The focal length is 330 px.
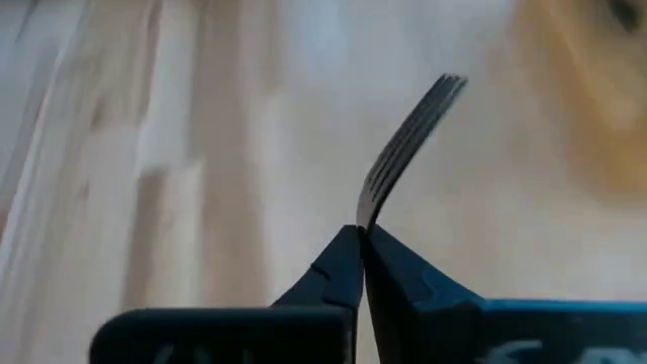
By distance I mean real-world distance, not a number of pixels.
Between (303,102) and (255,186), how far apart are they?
0.06 metres

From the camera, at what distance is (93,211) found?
20.0cm

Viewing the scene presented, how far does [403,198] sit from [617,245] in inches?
4.17

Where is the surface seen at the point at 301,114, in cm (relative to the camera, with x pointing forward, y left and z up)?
(20.8, 1.7, 4.3)

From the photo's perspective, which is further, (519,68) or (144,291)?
(519,68)

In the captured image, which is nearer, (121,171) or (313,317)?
(313,317)

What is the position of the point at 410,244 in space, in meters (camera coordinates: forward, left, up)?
(0.173, -0.043, -0.032)

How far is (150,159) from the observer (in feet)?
0.69

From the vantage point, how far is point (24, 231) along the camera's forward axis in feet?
0.66

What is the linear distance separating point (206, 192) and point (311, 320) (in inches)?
6.97

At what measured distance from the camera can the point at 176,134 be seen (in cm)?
21.3

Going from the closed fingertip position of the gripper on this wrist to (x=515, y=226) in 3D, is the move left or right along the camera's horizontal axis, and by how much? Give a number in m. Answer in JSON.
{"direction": "right", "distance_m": 0.086}

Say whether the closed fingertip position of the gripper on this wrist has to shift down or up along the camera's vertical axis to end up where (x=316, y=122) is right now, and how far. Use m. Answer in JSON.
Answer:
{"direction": "up", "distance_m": 0.056}

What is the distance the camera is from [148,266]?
0.604 feet

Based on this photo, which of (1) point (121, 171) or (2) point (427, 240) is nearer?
(2) point (427, 240)

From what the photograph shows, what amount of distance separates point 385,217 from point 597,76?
0.14 m

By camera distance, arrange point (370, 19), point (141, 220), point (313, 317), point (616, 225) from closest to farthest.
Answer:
point (313, 317)
point (616, 225)
point (141, 220)
point (370, 19)

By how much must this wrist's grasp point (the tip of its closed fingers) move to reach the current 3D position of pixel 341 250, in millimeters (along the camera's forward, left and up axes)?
(-26, 8, 2)

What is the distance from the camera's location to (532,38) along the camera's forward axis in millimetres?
209

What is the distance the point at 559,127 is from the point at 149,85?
266mm

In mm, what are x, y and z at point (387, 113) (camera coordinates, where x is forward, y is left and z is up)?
(202, -36, 43)

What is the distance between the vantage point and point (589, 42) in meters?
0.18

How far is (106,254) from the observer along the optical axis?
18.9 cm

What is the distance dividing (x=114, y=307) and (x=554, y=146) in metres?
0.26

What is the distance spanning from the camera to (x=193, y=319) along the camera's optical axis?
35 millimetres

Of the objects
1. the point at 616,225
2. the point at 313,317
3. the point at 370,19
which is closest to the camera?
the point at 313,317

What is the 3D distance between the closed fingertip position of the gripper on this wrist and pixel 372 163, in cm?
8.9
